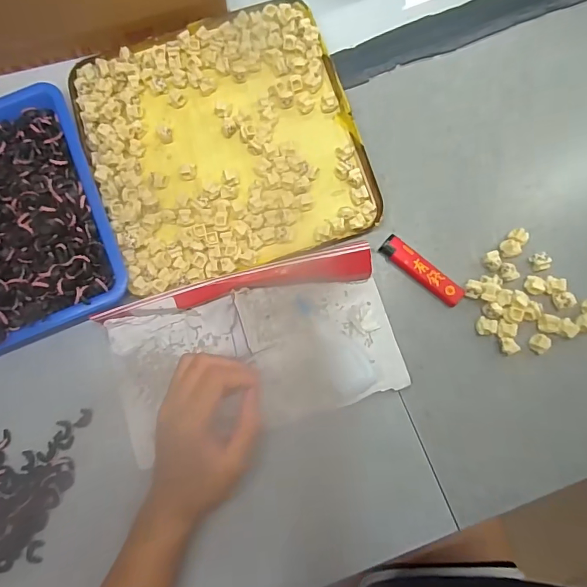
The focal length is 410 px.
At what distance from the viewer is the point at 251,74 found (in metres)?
0.380

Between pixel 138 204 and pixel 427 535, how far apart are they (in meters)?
0.370

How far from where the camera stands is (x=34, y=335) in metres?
0.322

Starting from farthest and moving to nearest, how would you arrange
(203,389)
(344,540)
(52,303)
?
(344,540) > (52,303) > (203,389)

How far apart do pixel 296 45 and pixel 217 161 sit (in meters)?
0.133

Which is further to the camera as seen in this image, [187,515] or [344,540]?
[344,540]

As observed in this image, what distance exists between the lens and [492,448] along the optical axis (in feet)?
1.181

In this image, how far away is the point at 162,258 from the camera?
1.147ft

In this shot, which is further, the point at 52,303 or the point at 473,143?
the point at 473,143

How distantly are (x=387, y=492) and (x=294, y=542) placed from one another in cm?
8.9

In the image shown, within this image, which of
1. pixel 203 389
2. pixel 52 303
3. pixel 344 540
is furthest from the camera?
pixel 344 540

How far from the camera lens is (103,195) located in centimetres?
34.3

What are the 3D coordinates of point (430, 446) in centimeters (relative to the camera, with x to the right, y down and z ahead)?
(11.4, 12.9, 37.0)

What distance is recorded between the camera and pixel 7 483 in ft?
1.086

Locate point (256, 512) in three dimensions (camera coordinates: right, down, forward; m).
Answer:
(-0.033, 0.181, 0.356)

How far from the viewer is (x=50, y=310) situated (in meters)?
0.328

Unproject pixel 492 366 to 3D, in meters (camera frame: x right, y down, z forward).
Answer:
(0.166, 0.060, 0.365)

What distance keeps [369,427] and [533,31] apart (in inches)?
15.93

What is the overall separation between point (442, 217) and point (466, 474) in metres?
0.218

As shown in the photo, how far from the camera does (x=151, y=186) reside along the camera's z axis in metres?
0.358

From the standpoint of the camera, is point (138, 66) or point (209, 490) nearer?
point (209, 490)

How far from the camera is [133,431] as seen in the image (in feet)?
1.131

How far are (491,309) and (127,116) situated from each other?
1.207ft
